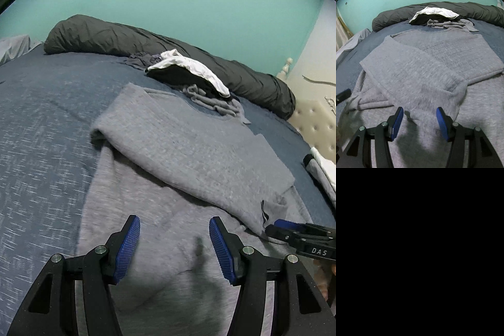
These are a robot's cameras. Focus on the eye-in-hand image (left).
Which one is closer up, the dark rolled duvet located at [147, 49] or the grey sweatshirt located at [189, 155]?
grey sweatshirt
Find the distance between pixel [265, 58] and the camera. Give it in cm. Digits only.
91.8
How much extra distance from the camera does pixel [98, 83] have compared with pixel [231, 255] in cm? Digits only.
29.1
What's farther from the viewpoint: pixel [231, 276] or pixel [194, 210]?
pixel [194, 210]
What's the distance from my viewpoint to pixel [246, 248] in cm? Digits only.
7.1
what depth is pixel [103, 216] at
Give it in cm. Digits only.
14.7
